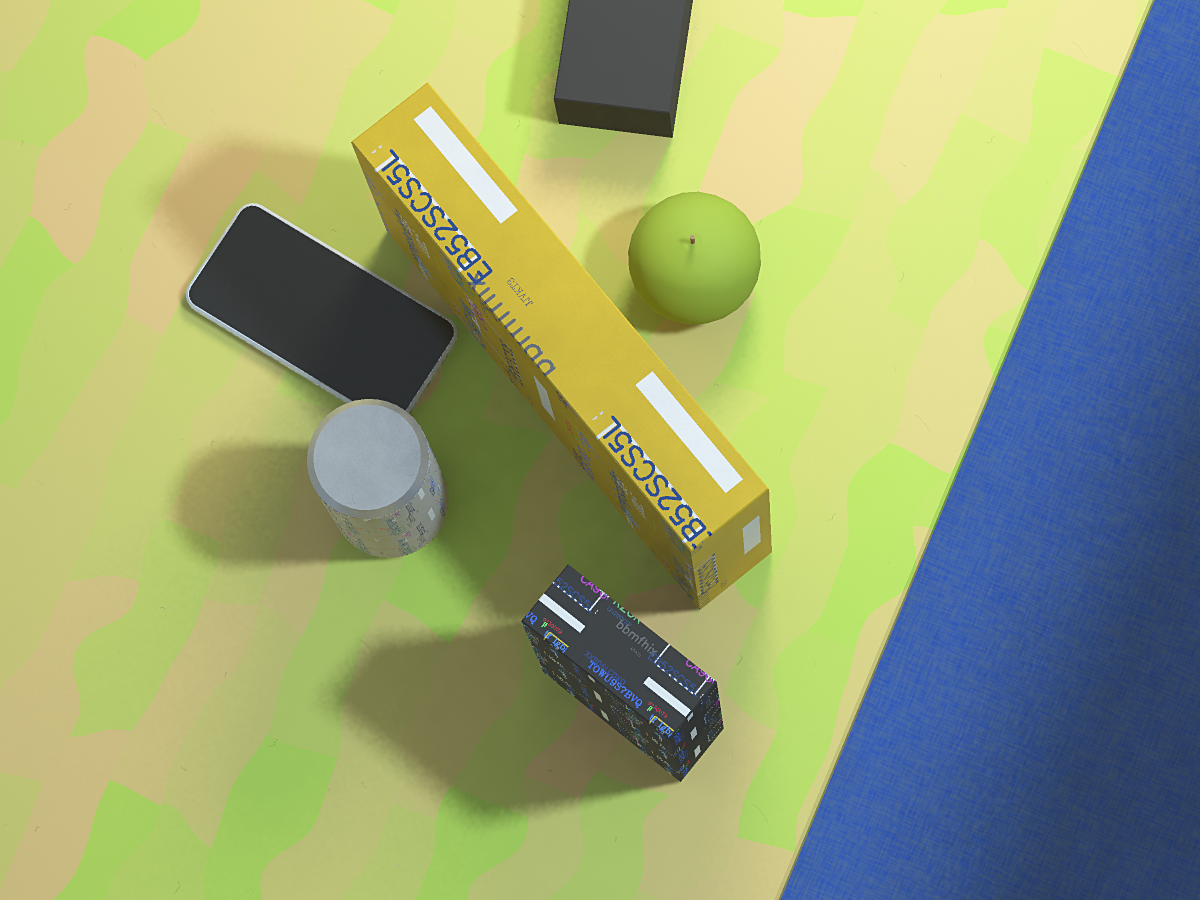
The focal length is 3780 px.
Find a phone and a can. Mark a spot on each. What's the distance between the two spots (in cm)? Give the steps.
Phone: at (320, 311), depth ≈ 216.4 cm
Can: at (378, 478), depth ≈ 202.5 cm
Offset in the image plane ≈ 10.3 cm
Depth offset = 216.4 − 202.5 = 13.9 cm
Total distance = √(offset in the image plane² + depth offset²) = √(10.3² + 13.9²) = 17.3 cm
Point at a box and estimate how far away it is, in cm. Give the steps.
Location: (566, 346)
Edges: (379, 120), (750, 569)
Size in the image = √((750 − 379)² + (569 − 120)²) = 582 px
True size ≈ 32.8 cm
Distance from the camera = focal length × true size ÷ size in the image = 3780 × 32.8 ÷ 582 = 213.0 cm
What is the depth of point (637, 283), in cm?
212.0
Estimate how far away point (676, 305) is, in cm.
210.9
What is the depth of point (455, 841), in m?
2.10
